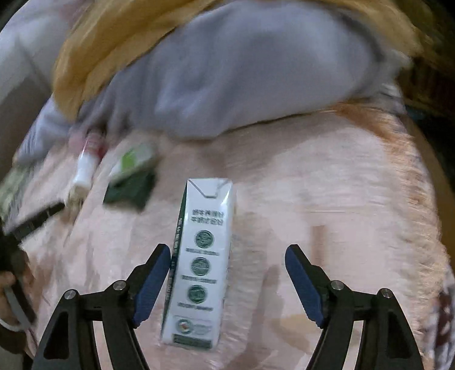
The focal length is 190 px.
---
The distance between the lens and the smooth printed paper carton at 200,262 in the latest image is 3.9 inches.
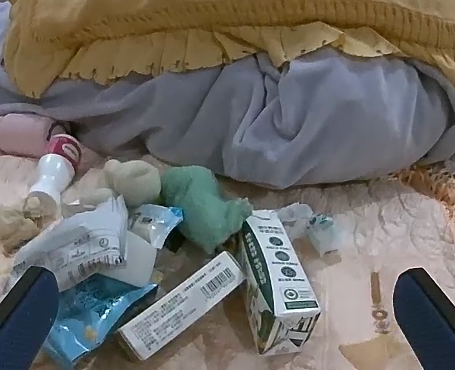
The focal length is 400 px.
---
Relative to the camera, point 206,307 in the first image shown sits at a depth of 3.4 inches.
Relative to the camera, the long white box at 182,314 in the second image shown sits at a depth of 10.6 inches.
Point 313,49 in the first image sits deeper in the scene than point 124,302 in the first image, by 2.0 inches.
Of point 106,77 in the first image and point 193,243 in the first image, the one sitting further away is point 106,77 in the first image.
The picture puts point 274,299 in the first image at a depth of 4.5 inches.
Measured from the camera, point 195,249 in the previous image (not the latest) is 4.1 inches away.
